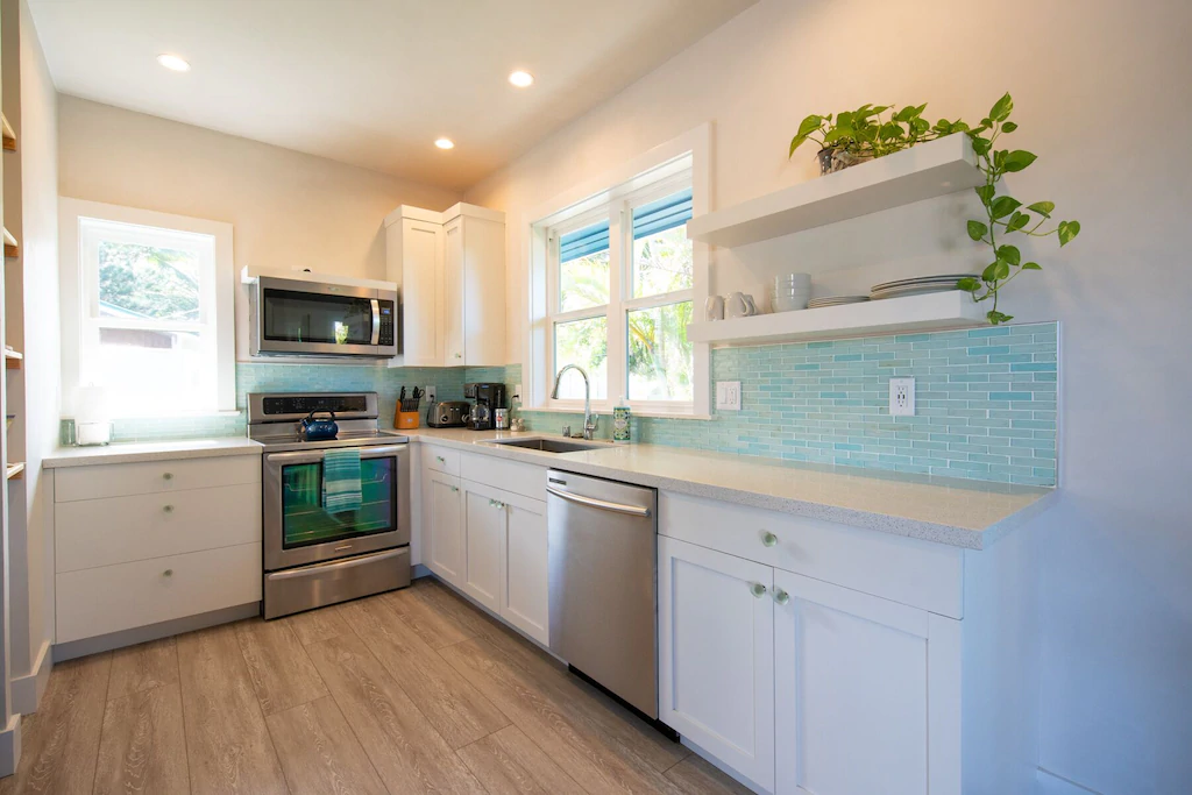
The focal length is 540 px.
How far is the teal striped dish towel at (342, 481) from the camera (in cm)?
287.5
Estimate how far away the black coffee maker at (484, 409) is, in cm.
354.1
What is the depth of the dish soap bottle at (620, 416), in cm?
262.3
